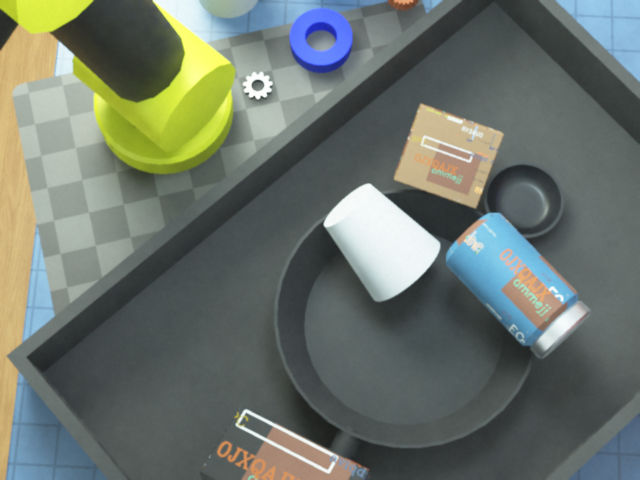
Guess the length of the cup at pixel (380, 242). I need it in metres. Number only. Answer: 0.10
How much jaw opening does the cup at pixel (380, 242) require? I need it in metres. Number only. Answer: 0.07
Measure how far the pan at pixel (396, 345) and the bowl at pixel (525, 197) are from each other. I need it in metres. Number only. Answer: 0.19
